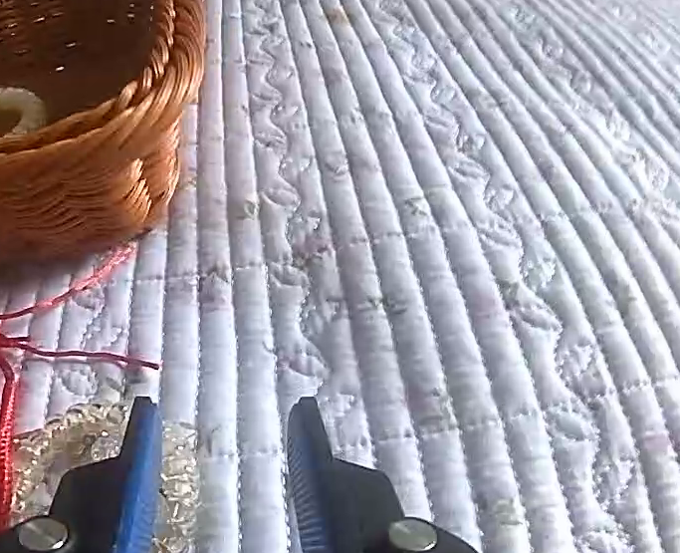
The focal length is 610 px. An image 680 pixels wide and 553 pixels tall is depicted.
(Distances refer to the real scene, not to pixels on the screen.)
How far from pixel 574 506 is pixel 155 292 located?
13.3cm

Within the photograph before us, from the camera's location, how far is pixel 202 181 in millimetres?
216

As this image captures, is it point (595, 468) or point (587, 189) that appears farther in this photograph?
point (587, 189)

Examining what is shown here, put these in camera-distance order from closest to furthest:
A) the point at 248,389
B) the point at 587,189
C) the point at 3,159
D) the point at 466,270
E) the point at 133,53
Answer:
the point at 3,159, the point at 248,389, the point at 466,270, the point at 587,189, the point at 133,53

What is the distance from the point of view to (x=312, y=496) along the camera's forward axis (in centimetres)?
9.2

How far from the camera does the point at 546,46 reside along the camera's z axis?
0.885 feet

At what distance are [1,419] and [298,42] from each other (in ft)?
0.714

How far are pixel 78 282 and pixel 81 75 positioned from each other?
12.9cm

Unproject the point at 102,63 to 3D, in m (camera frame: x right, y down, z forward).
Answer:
(-0.111, -0.103, 0.266)

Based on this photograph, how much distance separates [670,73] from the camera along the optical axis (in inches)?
9.93

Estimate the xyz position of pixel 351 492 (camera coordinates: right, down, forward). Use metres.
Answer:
(0.003, 0.033, 0.090)

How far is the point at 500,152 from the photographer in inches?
8.52

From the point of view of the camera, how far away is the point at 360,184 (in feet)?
0.681

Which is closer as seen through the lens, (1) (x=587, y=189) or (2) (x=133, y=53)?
(1) (x=587, y=189)

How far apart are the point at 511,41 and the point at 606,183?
10.8 cm

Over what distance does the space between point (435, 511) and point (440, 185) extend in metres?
0.111

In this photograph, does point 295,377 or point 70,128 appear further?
point 295,377

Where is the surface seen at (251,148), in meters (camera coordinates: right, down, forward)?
(-0.032, -0.048, 0.226)

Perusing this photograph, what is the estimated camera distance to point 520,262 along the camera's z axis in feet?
0.592

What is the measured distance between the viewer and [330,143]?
0.224 m

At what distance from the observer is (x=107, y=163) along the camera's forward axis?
0.141 meters

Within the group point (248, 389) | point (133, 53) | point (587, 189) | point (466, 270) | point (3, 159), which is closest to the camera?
point (3, 159)

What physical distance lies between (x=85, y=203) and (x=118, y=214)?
0.016 metres
